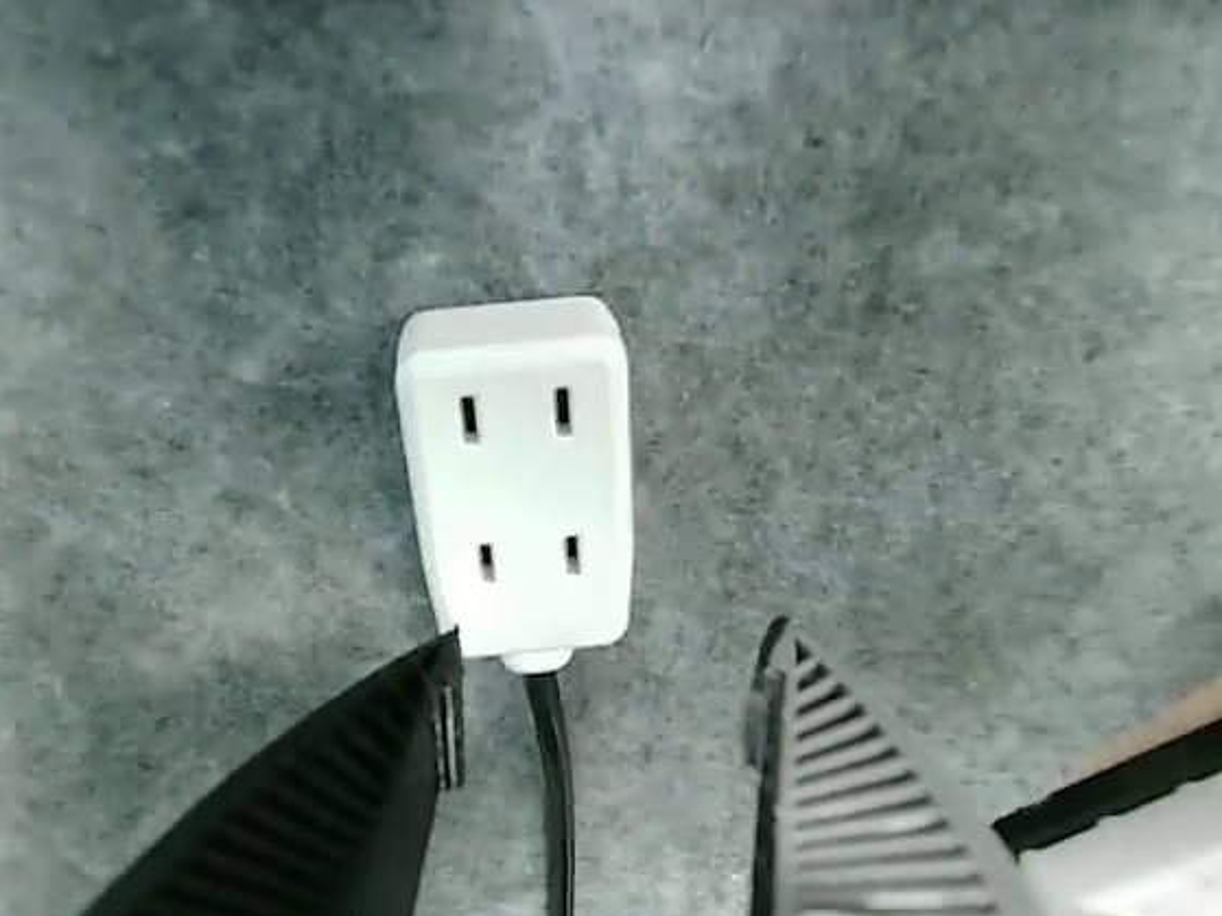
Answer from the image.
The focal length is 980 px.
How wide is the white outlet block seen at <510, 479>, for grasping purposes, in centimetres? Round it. My estimate is 3 centimetres.
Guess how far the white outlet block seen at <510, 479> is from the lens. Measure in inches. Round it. Depth: 5 inches.
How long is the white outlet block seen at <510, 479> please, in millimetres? Probably 57 millimetres.
